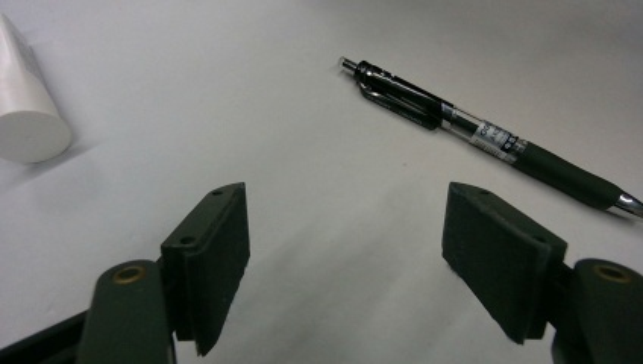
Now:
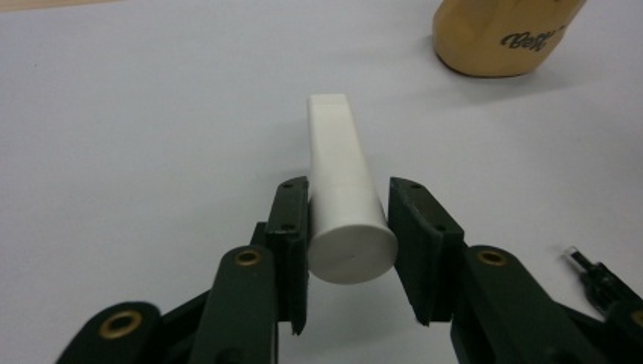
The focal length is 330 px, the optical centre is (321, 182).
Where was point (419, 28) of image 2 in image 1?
out of view
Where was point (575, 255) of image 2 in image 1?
[344, 63]
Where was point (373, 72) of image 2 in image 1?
out of view
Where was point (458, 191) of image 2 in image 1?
[245, 49]
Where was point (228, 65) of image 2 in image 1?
out of view
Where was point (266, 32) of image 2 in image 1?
out of view
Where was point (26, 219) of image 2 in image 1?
out of view
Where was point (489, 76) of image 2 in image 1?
out of view
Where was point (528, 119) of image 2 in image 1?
out of view
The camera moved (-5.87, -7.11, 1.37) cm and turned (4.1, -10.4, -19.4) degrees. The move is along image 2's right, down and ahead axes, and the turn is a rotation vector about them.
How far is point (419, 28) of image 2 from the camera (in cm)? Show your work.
Match in image 1: out of view, so can't triangulate
Depth by eye ≈ 27.0 cm
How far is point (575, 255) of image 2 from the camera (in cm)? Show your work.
Match in image 1: (344, 63)
Lens distortion: small
With the camera's turn undone = (344, 63) rotated by (-4.1, 10.4, 19.4) degrees = (439, 109)
Shift in y = 109 - 255 = -146 px
Pixels from centre = 109 - 182 = -73 px
Depth = (focal length · move down - pixels from centre · move ahead) / shift = (330 · (-7.11) - (-73) · 1.37) / (-146) = (-2346.3 - (-100.01)) / (-146) = -2246.29 / (-146) = 15.4 cm
